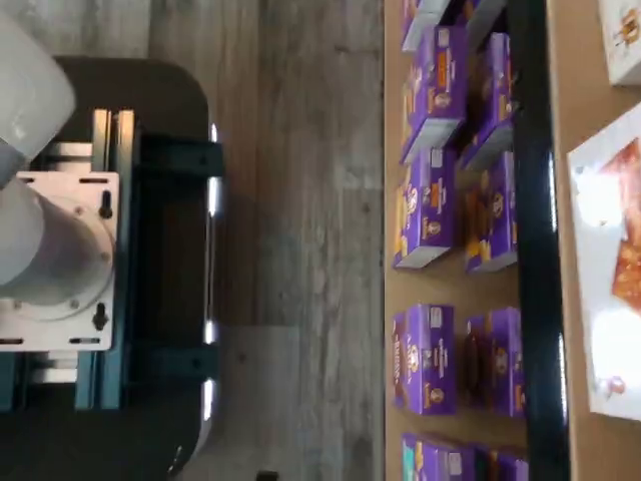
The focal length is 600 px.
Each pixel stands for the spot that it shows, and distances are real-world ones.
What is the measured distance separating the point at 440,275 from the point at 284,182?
31.8 centimetres

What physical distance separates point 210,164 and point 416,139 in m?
0.34

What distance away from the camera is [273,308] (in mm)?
1027

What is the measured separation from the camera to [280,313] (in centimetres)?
102.6

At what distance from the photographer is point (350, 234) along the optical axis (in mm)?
1060

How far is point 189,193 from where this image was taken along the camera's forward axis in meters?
0.72

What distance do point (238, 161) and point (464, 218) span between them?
15.98 inches

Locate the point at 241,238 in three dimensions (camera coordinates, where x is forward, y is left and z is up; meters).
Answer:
(1.048, 0.152, 0.022)

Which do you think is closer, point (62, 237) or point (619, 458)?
point (619, 458)

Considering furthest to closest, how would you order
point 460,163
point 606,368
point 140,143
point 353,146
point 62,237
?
point 353,146
point 460,163
point 140,143
point 62,237
point 606,368

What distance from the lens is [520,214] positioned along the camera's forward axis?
393mm

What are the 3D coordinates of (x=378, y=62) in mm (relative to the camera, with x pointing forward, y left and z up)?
(1127, -91, 351)

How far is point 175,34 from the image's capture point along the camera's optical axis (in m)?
1.11

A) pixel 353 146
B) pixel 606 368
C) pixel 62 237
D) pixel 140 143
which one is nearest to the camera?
pixel 606 368

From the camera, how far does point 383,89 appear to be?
1096 millimetres

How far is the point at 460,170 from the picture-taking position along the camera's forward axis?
1023 millimetres

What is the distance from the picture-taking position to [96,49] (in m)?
1.10

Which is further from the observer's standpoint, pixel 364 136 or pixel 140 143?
pixel 364 136

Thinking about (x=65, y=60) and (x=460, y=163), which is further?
(x=460, y=163)

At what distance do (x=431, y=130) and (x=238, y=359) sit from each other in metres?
0.48

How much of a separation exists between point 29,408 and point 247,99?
2.136 feet

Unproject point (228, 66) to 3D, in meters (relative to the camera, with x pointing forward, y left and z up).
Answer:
(1.110, 0.183, 0.338)

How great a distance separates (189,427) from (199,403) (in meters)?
0.03
